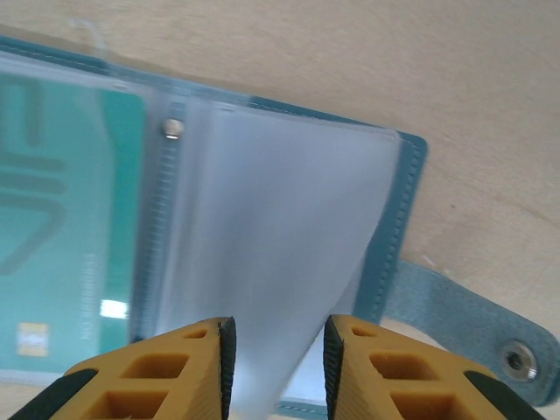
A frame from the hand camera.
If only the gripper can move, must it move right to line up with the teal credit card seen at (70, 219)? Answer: No.
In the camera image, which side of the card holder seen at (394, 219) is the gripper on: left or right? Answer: Left.
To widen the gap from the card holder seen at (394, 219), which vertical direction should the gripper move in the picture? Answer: Down.
